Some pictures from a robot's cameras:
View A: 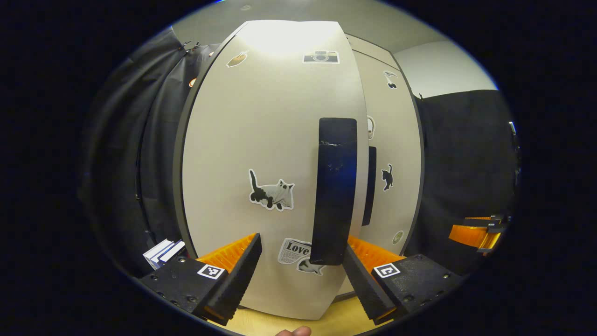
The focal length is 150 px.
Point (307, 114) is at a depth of 139 mm.
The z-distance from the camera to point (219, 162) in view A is 153 mm.
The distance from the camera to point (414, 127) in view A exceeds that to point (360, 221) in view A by 148 mm.
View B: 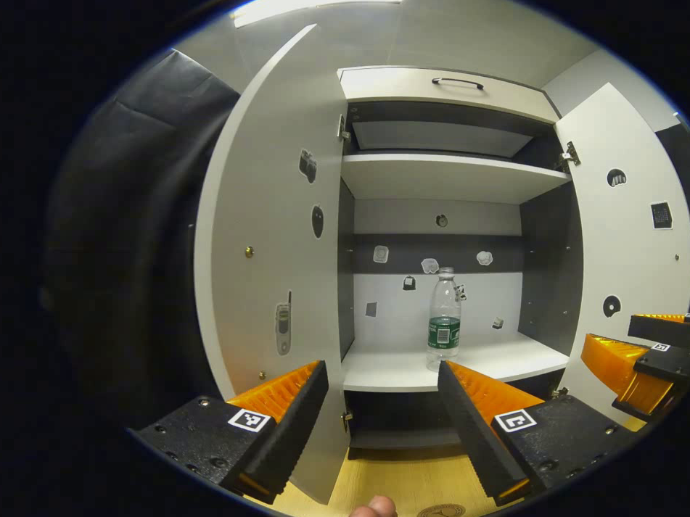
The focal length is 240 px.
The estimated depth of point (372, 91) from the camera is 347 mm.
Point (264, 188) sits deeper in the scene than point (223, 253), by 39 mm.
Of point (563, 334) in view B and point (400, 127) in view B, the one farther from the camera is point (400, 127) in view B.
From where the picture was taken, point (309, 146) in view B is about 224 mm away.
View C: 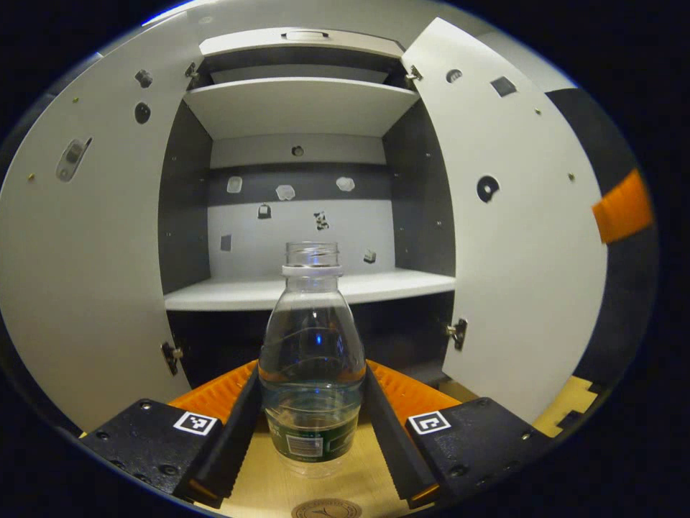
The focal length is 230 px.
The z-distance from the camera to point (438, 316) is 399 mm.
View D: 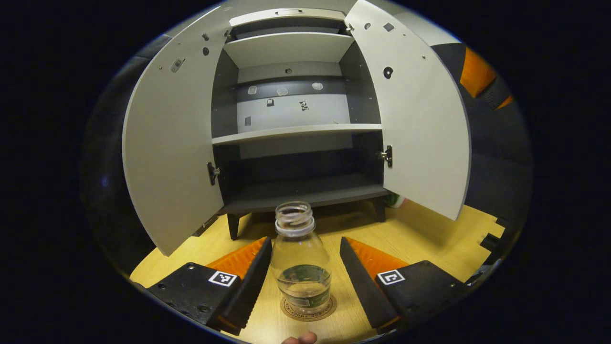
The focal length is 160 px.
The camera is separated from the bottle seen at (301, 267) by 103 mm.
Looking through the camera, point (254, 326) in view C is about 502 mm away.
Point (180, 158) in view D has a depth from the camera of 200 mm.
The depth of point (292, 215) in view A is 142 mm.
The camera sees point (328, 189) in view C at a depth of 572 mm.
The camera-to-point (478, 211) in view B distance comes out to 556 mm.
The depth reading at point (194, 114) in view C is 332 mm.
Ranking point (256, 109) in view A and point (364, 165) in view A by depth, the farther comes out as point (256, 109) in view A.
